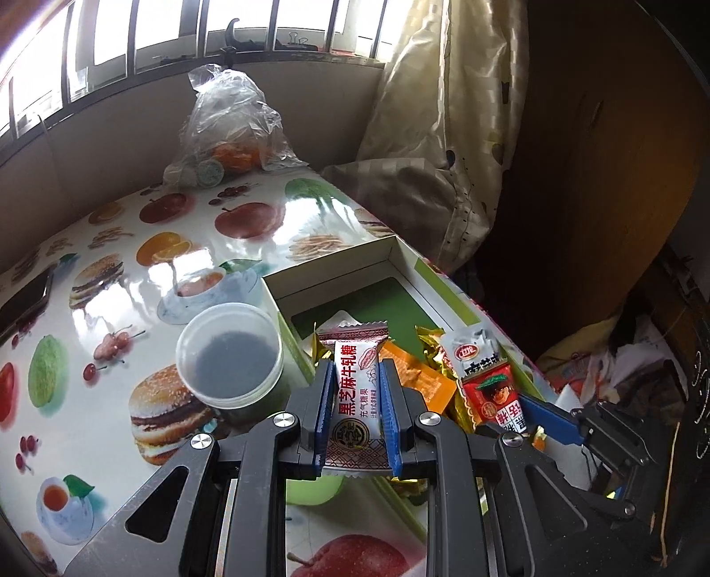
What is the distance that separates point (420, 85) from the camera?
1.655 feet

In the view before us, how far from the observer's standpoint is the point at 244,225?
316 millimetres

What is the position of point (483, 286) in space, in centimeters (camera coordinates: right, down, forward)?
(44.0, -4.1, 84.9)

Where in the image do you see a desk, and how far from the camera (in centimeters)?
(132, 248), 26.5 centimeters

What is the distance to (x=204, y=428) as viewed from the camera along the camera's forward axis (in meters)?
0.164

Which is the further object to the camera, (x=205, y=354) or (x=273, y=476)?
(x=205, y=354)

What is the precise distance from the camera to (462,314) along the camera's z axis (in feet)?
0.779

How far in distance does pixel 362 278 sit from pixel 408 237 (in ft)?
1.173

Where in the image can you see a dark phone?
(26, 302)

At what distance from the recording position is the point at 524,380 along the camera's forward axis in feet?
0.631

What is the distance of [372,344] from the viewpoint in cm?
12.2

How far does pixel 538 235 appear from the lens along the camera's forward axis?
2.346ft

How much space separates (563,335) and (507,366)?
2.699 ft

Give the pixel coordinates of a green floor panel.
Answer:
(392, 309)

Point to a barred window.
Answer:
[177, 26]

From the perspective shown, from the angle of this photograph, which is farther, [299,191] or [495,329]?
[299,191]

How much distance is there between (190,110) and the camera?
1.139 feet

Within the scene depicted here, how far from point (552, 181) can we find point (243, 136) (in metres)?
0.803

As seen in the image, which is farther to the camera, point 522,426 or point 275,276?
point 275,276

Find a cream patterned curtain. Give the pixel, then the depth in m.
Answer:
(443, 111), 0.442 m

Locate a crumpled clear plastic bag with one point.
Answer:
(231, 124)

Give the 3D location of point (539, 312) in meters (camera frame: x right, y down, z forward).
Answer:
(0.633, 0.047, 0.772)

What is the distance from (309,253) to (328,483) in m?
0.236
